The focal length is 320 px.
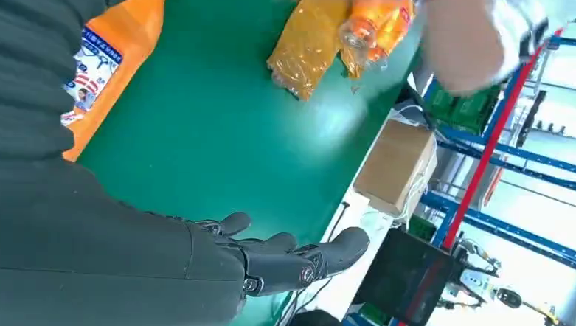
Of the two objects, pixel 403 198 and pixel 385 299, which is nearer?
pixel 403 198

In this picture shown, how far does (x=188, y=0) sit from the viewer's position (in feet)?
1.067

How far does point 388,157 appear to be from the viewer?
2.648 feet

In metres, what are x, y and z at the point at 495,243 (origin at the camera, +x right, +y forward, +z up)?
(2.404, 3.650, -0.929)

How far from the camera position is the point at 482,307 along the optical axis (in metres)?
3.577

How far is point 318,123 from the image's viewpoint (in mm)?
595

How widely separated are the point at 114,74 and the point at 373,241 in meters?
1.080

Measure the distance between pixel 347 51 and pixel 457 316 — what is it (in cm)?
410.7

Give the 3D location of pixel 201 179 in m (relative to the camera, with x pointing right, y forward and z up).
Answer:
(-0.114, 0.425, -0.022)

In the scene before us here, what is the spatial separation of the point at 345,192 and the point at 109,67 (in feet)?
2.134

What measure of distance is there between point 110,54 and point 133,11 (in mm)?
36

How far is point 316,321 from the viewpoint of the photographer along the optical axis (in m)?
0.860

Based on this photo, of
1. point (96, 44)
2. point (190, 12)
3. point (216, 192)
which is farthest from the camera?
point (216, 192)

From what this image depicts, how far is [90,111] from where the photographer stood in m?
0.241

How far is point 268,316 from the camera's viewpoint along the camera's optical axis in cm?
72.8

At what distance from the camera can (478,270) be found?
11.350 feet

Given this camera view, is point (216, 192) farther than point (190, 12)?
Yes

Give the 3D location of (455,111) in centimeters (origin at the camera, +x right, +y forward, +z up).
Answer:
(124.4, 234.8, 38.1)

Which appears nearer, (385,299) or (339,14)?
(339,14)

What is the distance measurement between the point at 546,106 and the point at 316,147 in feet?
16.320

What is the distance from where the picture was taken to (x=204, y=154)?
41.4cm

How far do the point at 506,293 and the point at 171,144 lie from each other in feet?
14.160

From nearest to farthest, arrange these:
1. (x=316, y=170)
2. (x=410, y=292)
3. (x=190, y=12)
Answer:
(x=190, y=12), (x=316, y=170), (x=410, y=292)
